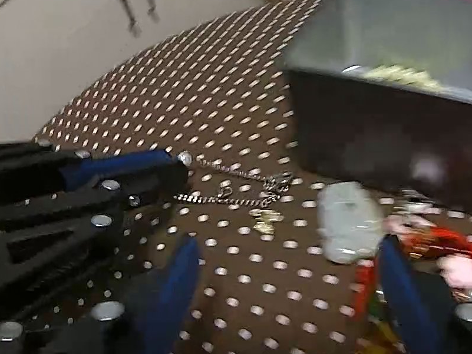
(1) Of the two upright gridlines in a rule-of-thirds overlay, which one, left or right, is closer to the jade pendant?
Solution: Right
(2) If I flick the jade pendant sideways toward whichever left-or-right border of the image is farthest, does it go left or right?
Solution: Left
(3) Does the left half of the photo contain less or more of the grey box near <442, 131> than the right half?
Solution: Less
